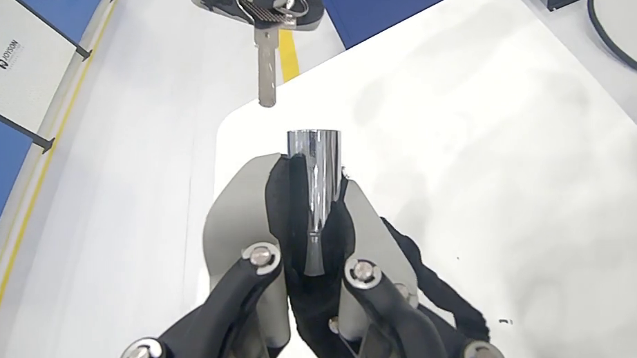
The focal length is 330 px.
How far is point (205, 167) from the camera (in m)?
1.663
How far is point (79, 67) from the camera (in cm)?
347.9
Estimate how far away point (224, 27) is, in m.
2.286
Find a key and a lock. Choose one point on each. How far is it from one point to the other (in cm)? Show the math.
Key: pixel (266, 68), depth ≈ 13.5 cm
Lock: pixel (316, 192), depth ≈ 11.6 cm
Gap in the image plane ≈ 5.5 cm
Depth gap = 13.5 - 11.6 = 1.9 cm
Total distance = sqrt(gap in the image plane^2 + depth gap^2) = sqrt(5.5^2 + 1.9^2) = 5.8 cm
